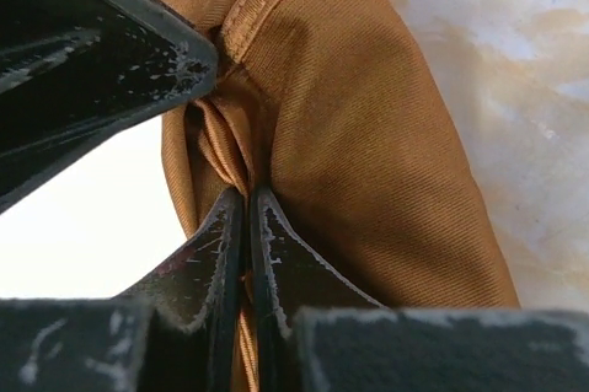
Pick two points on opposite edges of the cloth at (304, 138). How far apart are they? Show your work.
Physical size ≈ 7.4 cm
Endpoints: (169, 187), (438, 91)
Apparent size = √((438 − 169)² + (187 − 91)²) = 286 px
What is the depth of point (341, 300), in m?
0.075
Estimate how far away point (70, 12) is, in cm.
9.0
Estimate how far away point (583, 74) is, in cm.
11.5
